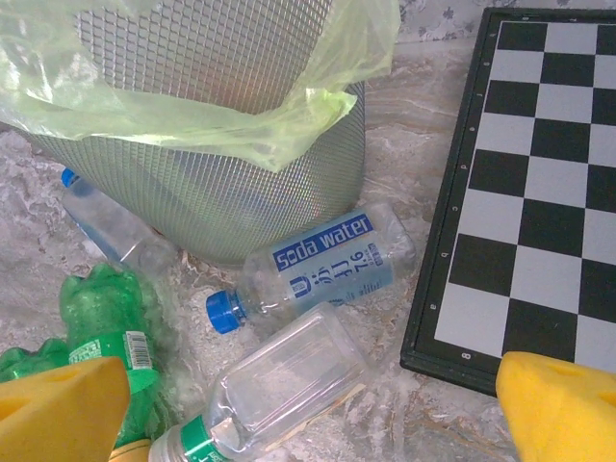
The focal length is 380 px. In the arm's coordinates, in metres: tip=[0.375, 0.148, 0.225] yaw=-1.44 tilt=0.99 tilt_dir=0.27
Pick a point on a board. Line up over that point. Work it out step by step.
Board: pixel (539, 192)
Spot straight below the gripper: (374, 423)
Gap right in the image ~ 0.140 m
Gap up in the image ~ 0.145 m
Image right, in the arm's axes = (cos(yaw), sin(yaw)) = (cos(-1.44), sin(-1.44)) = (0.130, -0.991)
Image up, in the arm's axes = (-sin(yaw), cos(yaw)) = (0.991, 0.130)
Move = gap right * image right + gap up * image up = 0.140 * (0.130, -0.991) + 0.145 * (0.991, 0.130) = (0.162, -0.120) m
Goal = tip + move = (0.375, 0.148) + (0.162, -0.120) = (0.537, 0.028) m
Distance to move = sqrt(0.162**2 + (-0.120)**2) = 0.202 m
Lined up already (within 0.02 m)? 0.202 >= 0.02, so no
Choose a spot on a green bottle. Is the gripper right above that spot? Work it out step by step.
Green bottle: pixel (106, 318)
Spot straight below the gripper: (374, 423)
Gap right in the image ~ -0.191 m
Gap up in the image ~ 0.074 m
Image right, in the arm's axes = (cos(yaw), sin(yaw)) = (cos(-1.44), sin(-1.44)) = (0.130, -0.991)
Image up, in the arm's axes = (-sin(yaw), cos(yaw)) = (0.991, 0.130)
Move = gap right * image right + gap up * image up = -0.191 * (0.130, -0.991) + 0.074 * (0.991, 0.130) = (0.049, 0.199) m
Goal = tip + move = (0.375, 0.148) + (0.049, 0.199) = (0.424, 0.347) m
Distance to move = sqrt(0.049**2 + 0.199**2) = 0.205 m
Lined up (within 0.02 m)? 0.205 >= 0.02, so no
